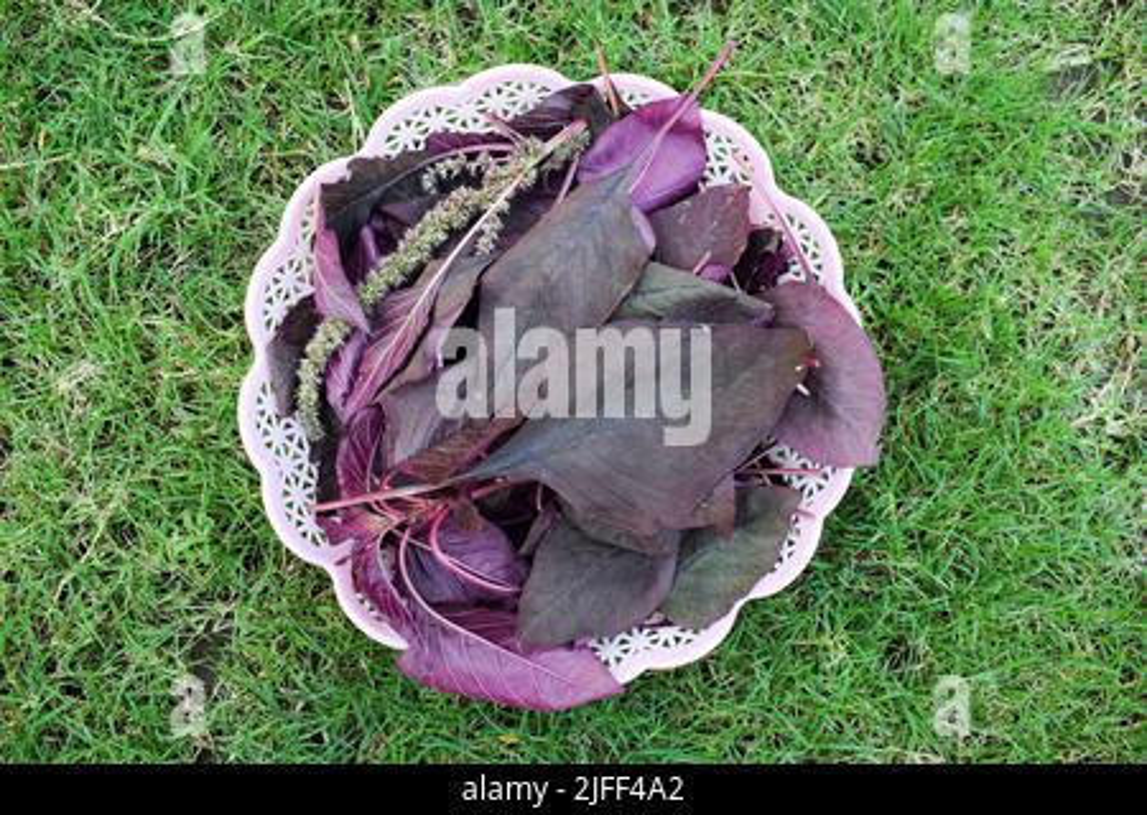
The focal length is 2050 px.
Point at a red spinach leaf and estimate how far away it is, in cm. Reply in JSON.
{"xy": [832, 380], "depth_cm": 80.4}
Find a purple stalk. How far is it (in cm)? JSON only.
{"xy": [679, 113], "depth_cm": 81.3}
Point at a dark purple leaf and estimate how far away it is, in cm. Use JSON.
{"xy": [638, 444], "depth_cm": 76.6}
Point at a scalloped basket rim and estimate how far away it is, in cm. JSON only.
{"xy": [375, 146], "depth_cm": 85.2}
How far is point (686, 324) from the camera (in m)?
0.773
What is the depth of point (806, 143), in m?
0.931
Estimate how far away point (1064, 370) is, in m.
0.934
